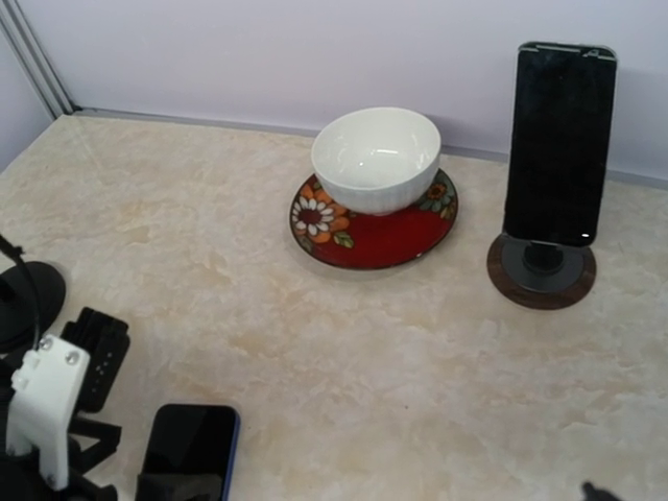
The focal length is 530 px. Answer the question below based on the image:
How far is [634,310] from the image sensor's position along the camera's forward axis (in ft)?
1.301

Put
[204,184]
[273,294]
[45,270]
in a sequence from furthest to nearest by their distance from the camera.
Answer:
[204,184] > [45,270] > [273,294]

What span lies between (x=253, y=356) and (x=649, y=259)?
0.354 m

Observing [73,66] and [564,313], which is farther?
[73,66]

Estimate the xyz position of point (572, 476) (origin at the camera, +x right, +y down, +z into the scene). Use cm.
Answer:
(16.4, 15.2, 32.4)

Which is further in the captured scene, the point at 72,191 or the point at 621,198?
the point at 72,191

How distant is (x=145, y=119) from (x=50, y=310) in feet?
1.171

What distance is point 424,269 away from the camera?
46.3 centimetres

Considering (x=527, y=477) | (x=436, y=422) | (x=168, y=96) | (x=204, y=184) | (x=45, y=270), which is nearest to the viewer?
(x=527, y=477)

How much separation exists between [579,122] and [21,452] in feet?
1.330

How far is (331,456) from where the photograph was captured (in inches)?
14.46

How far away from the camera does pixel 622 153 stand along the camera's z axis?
50.1 centimetres

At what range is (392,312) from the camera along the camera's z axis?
1.443 feet

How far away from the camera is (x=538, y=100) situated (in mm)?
348

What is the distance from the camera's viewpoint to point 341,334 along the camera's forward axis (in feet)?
1.427

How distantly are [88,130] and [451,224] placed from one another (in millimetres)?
563

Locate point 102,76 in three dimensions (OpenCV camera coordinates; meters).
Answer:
(-0.341, -0.263, 0.745)

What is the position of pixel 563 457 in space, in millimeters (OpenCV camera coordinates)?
(161, 142, 334)

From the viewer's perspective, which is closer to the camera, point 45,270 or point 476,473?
point 476,473

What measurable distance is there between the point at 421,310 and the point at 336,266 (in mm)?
83

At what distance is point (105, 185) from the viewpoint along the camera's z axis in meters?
0.638

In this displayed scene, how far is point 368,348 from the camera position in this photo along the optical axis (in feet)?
1.384
